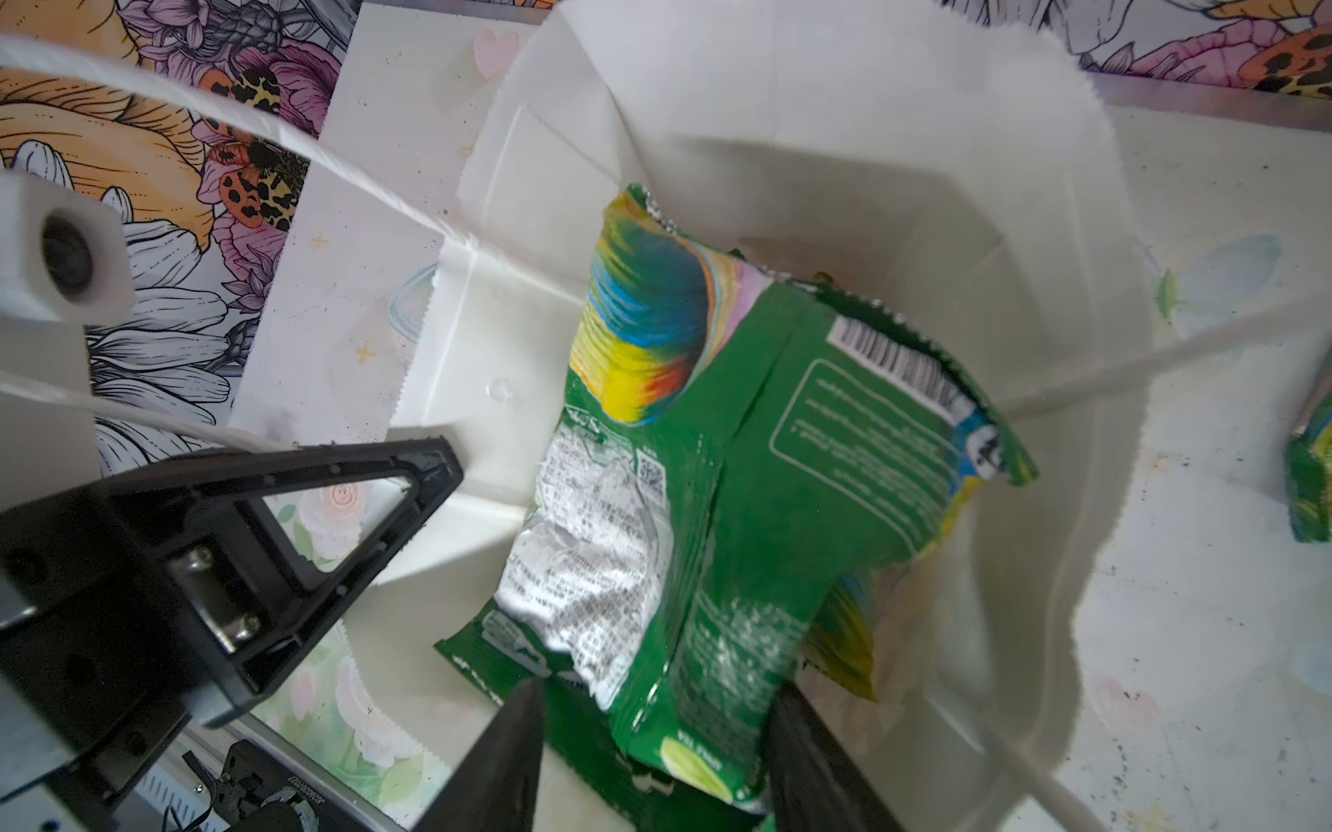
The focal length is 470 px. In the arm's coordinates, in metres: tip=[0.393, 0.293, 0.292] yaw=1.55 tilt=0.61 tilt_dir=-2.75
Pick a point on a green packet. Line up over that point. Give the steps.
Green packet: pixel (774, 446)
Going straight down, the gripper lands at: (745, 542)
Error right in the image ~ 0.026 m
Error up in the image ~ 0.049 m
Image right, in the arm's axes = (cos(yaw), sin(yaw)) = (cos(1.55), sin(1.55)) = (0.021, 1.000)
Image up, in the arm's axes = (-sin(yaw), cos(yaw)) = (-1.000, 0.021)
Move = error right * image right + error up * image up = 0.026 * (0.021, 1.000) + 0.049 * (-1.000, 0.021) = (-0.048, 0.027) m
Target = tip + move = (0.393, 0.293) + (-0.048, 0.027) = (0.345, 0.320) m
Distance to move = sqrt((-0.048)**2 + 0.027**2) = 0.055 m
Lined up already (within 0.02 m)? 0.055 >= 0.02, so no
